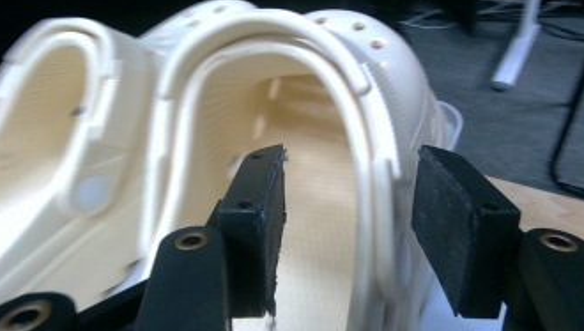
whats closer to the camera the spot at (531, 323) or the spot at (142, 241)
The spot at (531, 323).

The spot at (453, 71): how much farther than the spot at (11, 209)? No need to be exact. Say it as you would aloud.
One hundred thirty-one centimetres.

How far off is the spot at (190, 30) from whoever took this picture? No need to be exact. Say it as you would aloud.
Twenty-four centimetres.

